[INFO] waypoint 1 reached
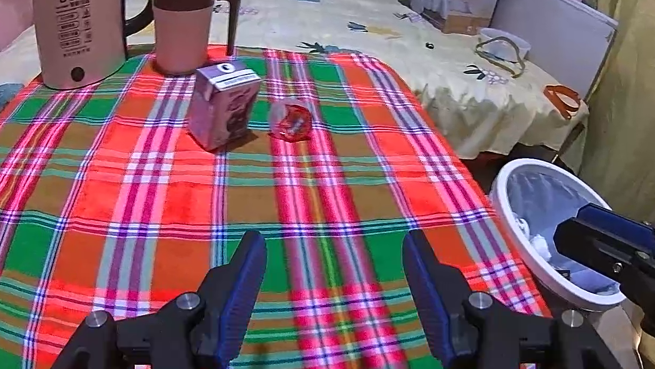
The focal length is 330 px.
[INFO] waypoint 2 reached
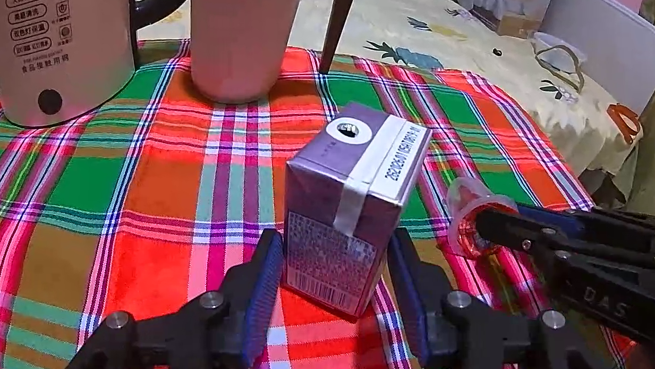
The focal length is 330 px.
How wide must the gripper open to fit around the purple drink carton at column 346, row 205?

3.8 cm

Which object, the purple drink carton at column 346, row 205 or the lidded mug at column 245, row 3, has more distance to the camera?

the lidded mug

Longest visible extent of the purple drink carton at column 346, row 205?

8.3 cm

